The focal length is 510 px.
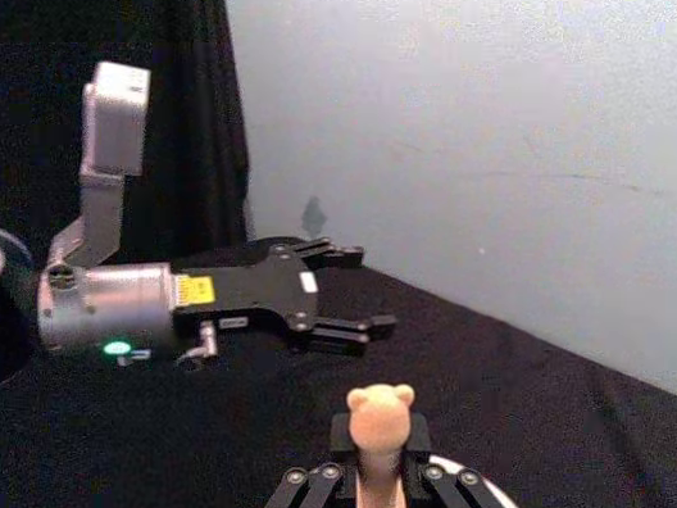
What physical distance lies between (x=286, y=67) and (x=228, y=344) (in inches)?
18.41

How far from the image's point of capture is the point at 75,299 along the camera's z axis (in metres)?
0.303

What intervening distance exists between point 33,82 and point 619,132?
82.8 cm

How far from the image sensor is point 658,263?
17.13 inches

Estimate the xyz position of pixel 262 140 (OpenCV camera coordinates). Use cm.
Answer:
(-13.5, -20.2, 91.1)

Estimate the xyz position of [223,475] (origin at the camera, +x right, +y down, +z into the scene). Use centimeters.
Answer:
(-8.4, 16.2, 36.5)

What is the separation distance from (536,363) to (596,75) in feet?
0.897

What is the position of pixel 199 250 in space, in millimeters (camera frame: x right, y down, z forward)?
(-274, -6, 1007)

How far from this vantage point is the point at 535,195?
1.690ft

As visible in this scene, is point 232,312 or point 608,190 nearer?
point 232,312

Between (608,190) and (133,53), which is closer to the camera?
(608,190)

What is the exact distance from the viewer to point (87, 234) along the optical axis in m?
0.277

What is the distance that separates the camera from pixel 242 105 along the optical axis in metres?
0.934

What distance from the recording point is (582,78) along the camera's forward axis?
1.481 ft

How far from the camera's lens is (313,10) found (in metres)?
0.718

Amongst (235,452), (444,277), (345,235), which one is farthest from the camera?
(345,235)

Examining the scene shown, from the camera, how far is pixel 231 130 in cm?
93.6

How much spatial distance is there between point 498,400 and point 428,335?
0.416ft

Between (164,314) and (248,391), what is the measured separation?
0.166 meters

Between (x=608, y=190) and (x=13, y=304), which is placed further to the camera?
(x=608, y=190)

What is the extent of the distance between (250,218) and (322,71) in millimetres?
373

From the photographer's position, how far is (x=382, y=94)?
0.651m

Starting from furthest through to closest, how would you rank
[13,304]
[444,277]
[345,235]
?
[345,235] > [444,277] > [13,304]
